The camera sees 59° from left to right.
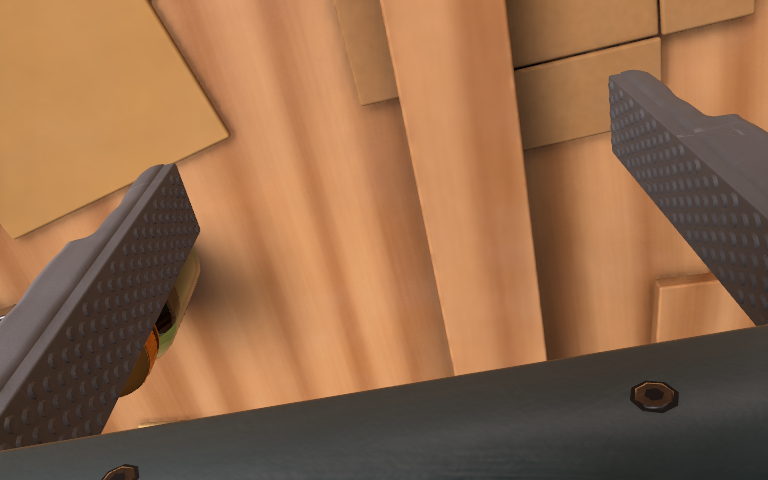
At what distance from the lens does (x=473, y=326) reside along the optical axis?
1.383ft

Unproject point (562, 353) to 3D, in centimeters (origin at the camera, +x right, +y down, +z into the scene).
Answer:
(12.7, 8.1, 48.8)

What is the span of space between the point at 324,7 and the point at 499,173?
0.431ft

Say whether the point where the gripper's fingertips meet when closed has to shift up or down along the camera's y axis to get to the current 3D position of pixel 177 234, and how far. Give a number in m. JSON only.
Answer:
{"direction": "down", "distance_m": 0.023}

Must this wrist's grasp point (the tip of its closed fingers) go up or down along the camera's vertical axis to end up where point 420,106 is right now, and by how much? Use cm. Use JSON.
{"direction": "up", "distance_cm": 4.4}

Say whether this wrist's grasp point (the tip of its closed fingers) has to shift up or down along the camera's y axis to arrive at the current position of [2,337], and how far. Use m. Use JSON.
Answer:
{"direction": "down", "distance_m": 0.044}

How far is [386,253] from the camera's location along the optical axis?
44.7 centimetres

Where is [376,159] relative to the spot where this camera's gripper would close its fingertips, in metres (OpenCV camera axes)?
(-0.007, -0.024, 0.209)

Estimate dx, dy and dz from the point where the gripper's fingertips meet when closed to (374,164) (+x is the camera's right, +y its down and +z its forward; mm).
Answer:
(-9, -21, 211)

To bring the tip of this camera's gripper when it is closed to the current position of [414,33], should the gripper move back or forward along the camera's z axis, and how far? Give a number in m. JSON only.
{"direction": "forward", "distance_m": 0.130}

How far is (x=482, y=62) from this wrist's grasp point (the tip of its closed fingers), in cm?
15.9

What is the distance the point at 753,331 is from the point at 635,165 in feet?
0.37

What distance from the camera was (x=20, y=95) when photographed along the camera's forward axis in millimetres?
389

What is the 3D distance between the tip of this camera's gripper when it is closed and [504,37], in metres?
0.16

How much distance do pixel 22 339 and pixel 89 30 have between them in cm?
29.2

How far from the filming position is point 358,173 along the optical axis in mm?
420

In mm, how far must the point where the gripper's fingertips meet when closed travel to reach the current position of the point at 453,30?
155

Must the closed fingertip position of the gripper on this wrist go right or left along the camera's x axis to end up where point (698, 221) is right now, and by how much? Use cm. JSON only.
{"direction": "right", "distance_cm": 6.4}

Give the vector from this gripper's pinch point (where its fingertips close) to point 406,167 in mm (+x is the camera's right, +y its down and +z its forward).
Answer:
(11, -19, 212)

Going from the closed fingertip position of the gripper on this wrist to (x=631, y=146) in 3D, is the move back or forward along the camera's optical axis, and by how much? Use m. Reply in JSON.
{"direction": "back", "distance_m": 0.023}
